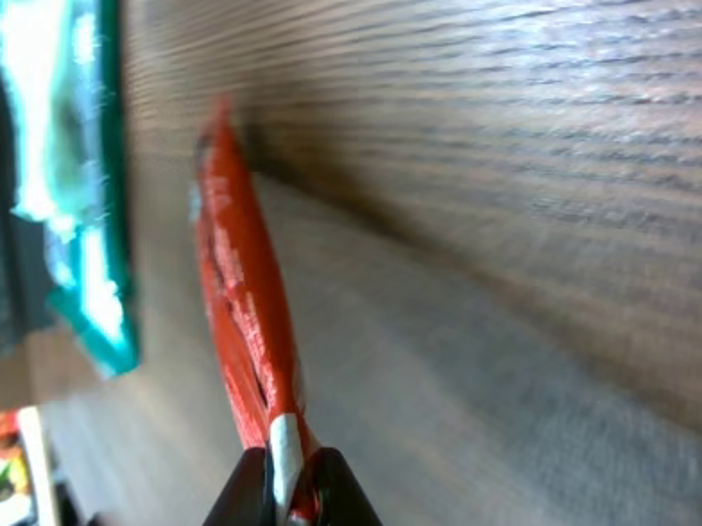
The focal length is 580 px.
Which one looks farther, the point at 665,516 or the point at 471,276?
the point at 471,276

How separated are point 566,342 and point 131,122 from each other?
0.757 ft

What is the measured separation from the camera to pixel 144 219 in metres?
0.272

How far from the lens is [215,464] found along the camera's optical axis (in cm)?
24.4

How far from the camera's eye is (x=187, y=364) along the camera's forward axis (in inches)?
9.96

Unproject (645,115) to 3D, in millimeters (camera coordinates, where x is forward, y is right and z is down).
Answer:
(86, 41, -21)

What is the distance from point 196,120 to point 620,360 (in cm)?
16.4

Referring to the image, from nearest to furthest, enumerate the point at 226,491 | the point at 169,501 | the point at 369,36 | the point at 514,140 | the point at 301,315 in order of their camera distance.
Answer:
the point at 226,491
the point at 514,140
the point at 369,36
the point at 301,315
the point at 169,501

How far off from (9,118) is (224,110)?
401mm

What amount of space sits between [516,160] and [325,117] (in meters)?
0.058

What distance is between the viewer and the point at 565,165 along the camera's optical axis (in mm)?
97

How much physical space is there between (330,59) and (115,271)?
0.659 ft

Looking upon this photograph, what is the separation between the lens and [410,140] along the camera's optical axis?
123 mm

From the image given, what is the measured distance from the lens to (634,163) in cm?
8.8

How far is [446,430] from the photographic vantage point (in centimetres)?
12.7

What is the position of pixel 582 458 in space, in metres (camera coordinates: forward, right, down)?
(0.102, 0.039, 0.033)

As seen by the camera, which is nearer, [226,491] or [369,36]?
[226,491]

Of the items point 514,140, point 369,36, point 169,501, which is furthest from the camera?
point 169,501

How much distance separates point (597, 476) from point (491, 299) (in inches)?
1.35

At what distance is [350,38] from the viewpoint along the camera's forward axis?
5.25 inches

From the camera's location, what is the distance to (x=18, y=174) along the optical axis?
0.495 metres

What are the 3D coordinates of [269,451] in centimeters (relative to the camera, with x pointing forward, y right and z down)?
(8.8, -1.2, 2.9)
